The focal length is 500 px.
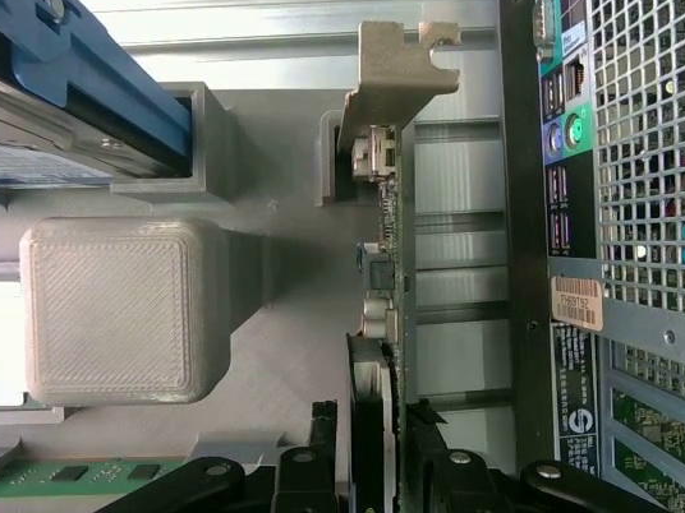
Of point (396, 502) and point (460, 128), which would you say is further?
point (460, 128)

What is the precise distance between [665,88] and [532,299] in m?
0.097

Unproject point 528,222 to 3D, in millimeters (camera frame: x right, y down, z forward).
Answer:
(75, -14, 202)

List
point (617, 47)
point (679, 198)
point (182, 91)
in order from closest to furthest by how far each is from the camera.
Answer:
point (679, 198)
point (617, 47)
point (182, 91)

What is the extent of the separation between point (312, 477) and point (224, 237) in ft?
0.156

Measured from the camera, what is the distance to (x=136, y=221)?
0.075 metres

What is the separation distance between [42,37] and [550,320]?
0.191 m

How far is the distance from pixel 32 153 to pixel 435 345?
0.545 feet

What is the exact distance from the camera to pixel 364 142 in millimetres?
149

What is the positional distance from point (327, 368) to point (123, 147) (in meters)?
0.125

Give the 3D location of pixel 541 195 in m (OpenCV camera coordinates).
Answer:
(0.080, -0.025, 0.202)

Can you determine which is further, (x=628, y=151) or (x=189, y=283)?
(x=628, y=151)

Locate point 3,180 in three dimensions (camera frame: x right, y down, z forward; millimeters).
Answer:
(-124, -28, 185)

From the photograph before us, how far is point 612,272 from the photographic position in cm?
15.8

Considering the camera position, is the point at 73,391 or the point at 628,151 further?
the point at 628,151

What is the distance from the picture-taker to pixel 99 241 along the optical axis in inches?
2.91

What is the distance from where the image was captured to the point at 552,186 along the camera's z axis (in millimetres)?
194

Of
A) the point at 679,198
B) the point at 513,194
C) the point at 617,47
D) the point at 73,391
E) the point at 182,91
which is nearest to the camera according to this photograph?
the point at 73,391

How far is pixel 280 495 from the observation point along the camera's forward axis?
85 millimetres

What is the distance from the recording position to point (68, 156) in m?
0.138

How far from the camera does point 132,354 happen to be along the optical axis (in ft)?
0.242

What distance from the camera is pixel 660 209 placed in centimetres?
13.3

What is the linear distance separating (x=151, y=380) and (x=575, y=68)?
0.170 m
